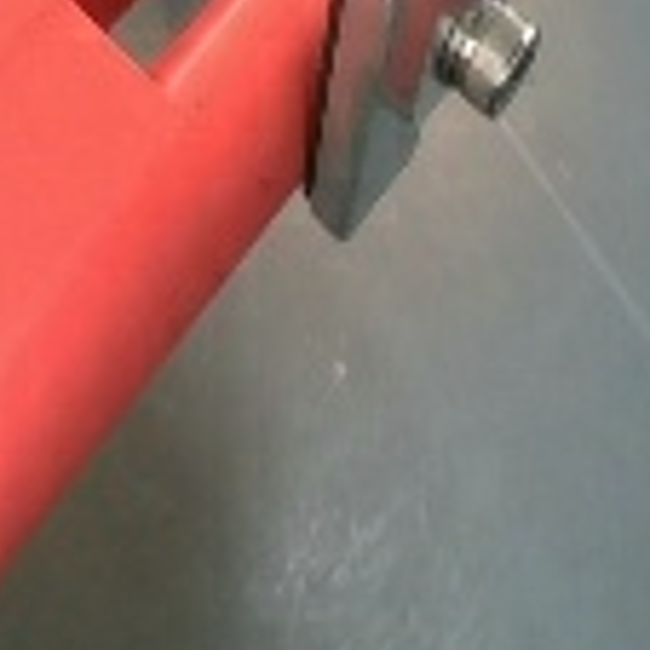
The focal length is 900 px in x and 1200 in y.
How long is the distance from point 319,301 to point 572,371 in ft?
0.21

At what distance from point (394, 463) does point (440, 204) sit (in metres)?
0.06

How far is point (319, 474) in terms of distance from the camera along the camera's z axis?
0.743ft

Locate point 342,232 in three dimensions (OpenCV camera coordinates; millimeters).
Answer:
(2, -11, 142)

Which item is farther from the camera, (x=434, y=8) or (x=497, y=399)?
(x=497, y=399)

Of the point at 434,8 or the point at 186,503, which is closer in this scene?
the point at 434,8

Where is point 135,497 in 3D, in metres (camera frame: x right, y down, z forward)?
(-0.046, 0.031, 0.217)

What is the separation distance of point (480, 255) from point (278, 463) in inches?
2.86

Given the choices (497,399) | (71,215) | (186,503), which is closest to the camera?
(71,215)

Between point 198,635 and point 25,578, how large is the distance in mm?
41

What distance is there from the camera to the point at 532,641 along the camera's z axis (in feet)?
0.73

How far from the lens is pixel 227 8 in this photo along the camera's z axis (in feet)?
0.43

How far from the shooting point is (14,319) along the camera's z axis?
107mm

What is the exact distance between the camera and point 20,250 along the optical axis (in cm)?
11.0

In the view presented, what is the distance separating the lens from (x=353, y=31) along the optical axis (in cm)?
11.4

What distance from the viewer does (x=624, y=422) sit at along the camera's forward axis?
0.804ft

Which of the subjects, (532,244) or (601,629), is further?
(532,244)

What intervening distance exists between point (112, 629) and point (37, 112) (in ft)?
0.38

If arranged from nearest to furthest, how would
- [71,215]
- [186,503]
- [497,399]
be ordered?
[71,215]
[186,503]
[497,399]

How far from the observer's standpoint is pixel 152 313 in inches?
4.71

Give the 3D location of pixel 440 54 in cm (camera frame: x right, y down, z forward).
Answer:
(1.5, -2.7, 12.1)

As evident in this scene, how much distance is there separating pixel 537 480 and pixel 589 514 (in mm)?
13

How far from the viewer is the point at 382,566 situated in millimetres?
221
